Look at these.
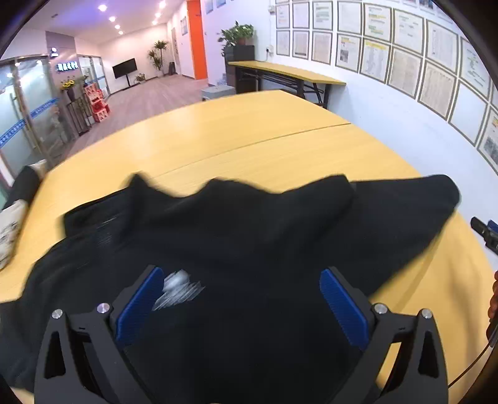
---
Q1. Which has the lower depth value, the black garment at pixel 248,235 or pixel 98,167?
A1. black garment at pixel 248,235

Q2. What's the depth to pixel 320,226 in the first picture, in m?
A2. 0.223

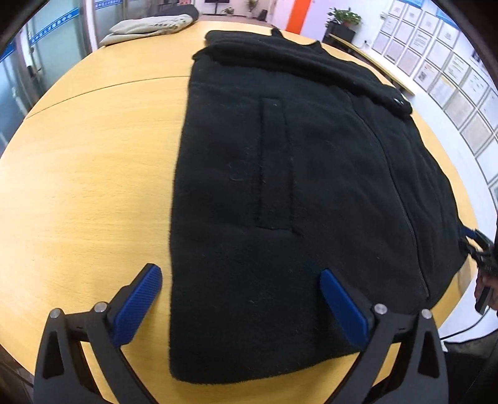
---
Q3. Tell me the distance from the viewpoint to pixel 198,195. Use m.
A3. 0.121

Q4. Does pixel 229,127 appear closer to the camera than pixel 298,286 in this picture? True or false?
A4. False.

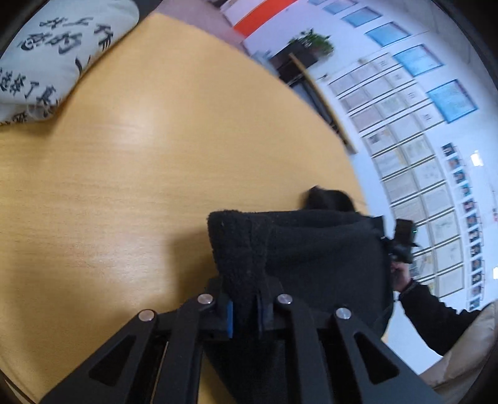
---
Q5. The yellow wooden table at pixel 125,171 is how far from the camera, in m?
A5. 0.111

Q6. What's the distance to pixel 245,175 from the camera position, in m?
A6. 0.202

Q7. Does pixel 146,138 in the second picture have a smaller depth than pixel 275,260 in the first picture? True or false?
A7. True.

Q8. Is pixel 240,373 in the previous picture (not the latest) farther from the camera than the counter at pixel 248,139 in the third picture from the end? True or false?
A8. False.

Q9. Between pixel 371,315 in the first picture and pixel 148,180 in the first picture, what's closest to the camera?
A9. pixel 371,315 in the first picture

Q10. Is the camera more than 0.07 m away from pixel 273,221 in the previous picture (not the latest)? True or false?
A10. True.

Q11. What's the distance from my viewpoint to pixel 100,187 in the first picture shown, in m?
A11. 0.337

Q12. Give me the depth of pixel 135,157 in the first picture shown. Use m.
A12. 0.397

